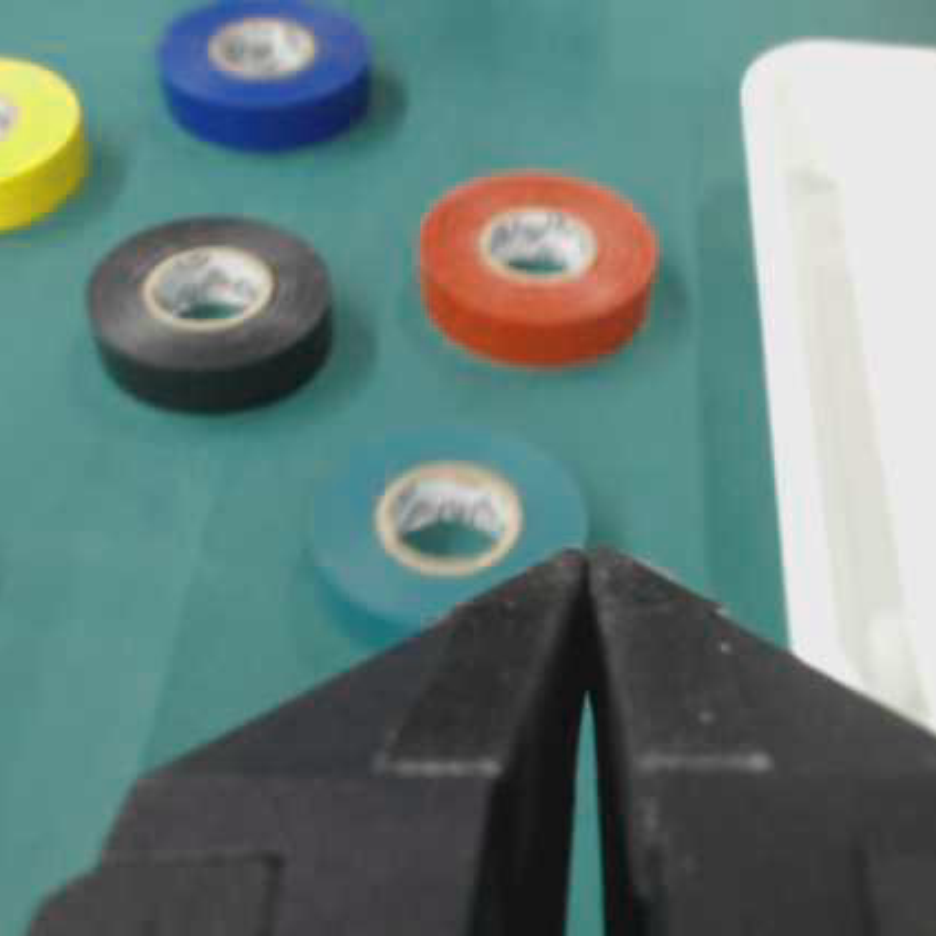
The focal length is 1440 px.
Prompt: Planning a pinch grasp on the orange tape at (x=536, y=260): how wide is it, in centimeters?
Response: 7.2 cm

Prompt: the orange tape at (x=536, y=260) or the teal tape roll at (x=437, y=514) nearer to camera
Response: the teal tape roll

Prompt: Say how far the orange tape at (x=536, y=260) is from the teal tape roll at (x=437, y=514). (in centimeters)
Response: 11.9 cm

